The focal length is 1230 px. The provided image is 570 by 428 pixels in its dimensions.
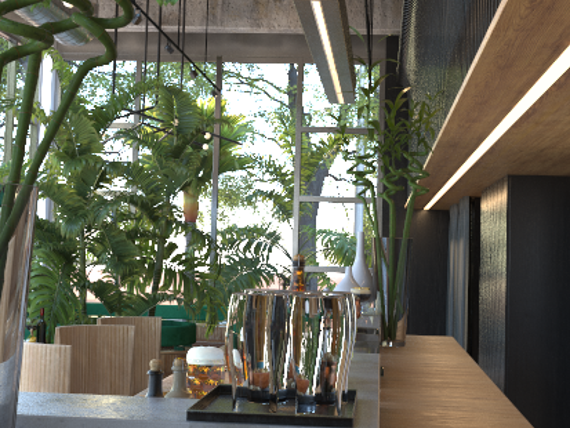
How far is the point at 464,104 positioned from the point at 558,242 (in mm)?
3714

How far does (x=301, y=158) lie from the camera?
14.4 m

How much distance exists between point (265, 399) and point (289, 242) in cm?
1229

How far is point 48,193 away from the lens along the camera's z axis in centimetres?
1066

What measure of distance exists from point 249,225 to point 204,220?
1.73 ft

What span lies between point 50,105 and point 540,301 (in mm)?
8095

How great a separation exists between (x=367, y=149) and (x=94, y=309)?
12.1 ft

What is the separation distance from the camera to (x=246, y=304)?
2066mm

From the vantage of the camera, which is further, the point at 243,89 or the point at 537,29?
the point at 243,89

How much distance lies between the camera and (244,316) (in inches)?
81.2

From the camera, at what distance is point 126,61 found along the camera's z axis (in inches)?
574

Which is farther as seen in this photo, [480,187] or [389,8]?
[389,8]

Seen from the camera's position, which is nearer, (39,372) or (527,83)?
(527,83)

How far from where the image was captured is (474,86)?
3898 mm

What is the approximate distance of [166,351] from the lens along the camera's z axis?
1030 centimetres

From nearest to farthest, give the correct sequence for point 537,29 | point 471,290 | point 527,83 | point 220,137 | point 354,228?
point 537,29, point 527,83, point 471,290, point 220,137, point 354,228

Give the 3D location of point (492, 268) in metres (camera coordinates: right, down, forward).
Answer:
(1.49, 0.39, 8.87)

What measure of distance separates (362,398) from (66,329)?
133 inches

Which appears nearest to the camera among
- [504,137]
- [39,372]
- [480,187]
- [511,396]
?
[39,372]

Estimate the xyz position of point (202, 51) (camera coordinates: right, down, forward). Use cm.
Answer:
(-99, -193, 1442)

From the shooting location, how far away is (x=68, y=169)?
10.2 m

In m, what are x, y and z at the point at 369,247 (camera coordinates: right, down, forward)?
(0.98, 0.39, 14.29)

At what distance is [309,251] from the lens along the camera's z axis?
14.3m
